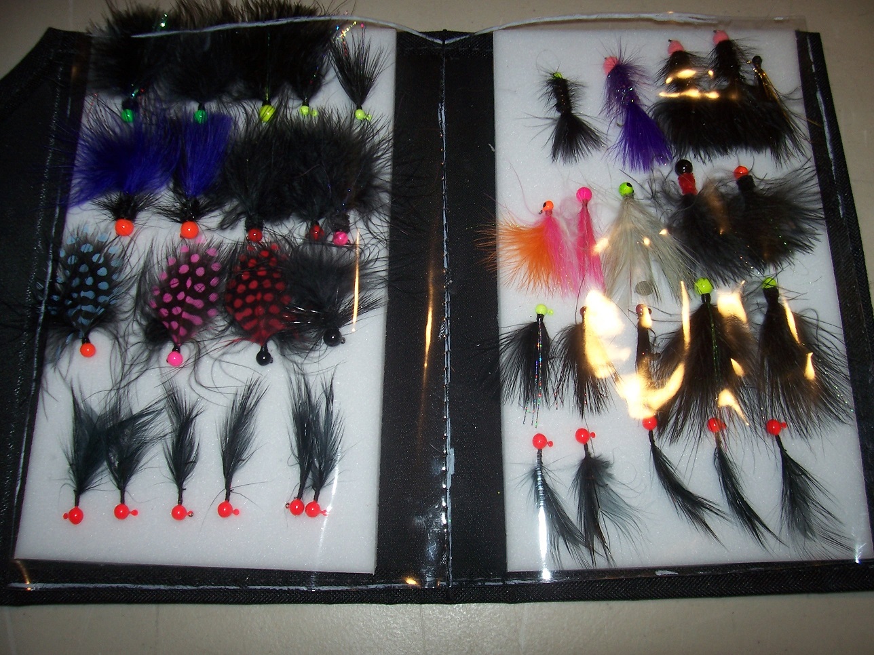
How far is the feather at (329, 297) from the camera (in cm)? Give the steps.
Edge pixels: (311, 242), (311, 351)
Actual size ≈ 4.3 cm
Apparent size = 351 - 242 = 109 px
Focal length ≈ 860 px
Distance from the camera = focal length · actual size / apparent size = 860 · 4.3 / 109 = 33.9 cm
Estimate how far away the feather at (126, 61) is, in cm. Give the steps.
Edge pixels: (146, 6), (126, 121)
Actual size ≈ 4.9 cm
Apparent size = √((146 - 126)² + (121 - 6)²) = 117 px
Distance from the camera = focal length · actual size / apparent size = 860 · 4.9 / 117 = 36.0 cm
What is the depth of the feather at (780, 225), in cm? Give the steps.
Edge pixels: (776, 179), (776, 268)
Actual size ≈ 3.6 cm
Apparent size = 268 - 179 = 89 px
Distance from the camera = focal length · actual size / apparent size = 860 · 3.6 / 89 = 34.8 cm
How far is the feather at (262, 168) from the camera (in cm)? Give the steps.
Edge pixels: (255, 120), (247, 232)
Actual size ≈ 4.6 cm
Apparent size = √((255 - 247)² + (232 - 120)²) = 112 px
Distance from the camera = focal length · actual size / apparent size = 860 · 4.6 / 112 = 35.3 cm
